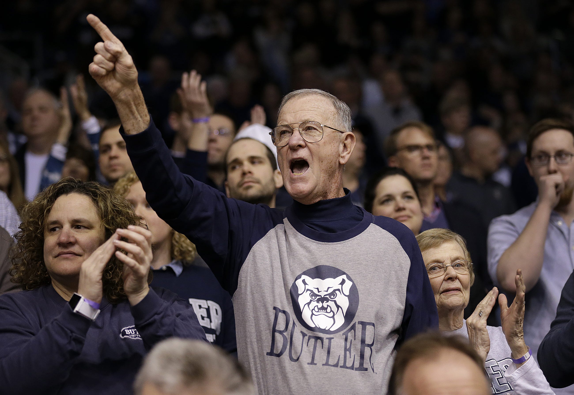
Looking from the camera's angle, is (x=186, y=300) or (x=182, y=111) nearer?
(x=186, y=300)

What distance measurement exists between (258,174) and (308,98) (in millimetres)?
2809

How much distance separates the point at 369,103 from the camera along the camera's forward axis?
659 inches

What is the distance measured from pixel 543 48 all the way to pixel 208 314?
1455 centimetres

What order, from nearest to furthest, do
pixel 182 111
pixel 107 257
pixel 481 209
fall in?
pixel 107 257
pixel 182 111
pixel 481 209

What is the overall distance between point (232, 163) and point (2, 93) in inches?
285

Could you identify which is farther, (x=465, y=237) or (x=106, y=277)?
(x=465, y=237)

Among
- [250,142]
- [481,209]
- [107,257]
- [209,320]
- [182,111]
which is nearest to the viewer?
[107,257]

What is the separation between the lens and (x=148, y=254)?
410 centimetres

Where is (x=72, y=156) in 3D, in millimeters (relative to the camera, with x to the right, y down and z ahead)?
(-1489, -288, 8812)

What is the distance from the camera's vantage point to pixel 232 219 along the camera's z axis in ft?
14.5

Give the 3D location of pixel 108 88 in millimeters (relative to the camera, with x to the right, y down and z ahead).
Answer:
(-558, -340, 3975)

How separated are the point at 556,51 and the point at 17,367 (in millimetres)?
16291

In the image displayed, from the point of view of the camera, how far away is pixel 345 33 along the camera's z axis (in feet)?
61.4

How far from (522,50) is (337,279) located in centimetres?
1605

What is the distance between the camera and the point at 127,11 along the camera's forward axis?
16344 millimetres

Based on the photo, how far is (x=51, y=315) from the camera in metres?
4.55

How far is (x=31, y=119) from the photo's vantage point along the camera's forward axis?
10.3m

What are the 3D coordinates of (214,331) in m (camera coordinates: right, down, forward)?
(-0.34, 0.62, 5.86)

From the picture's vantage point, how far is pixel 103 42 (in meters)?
3.96

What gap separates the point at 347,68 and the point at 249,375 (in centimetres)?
1471

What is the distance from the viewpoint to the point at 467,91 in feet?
57.0

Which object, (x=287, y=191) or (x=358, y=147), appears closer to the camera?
(x=287, y=191)
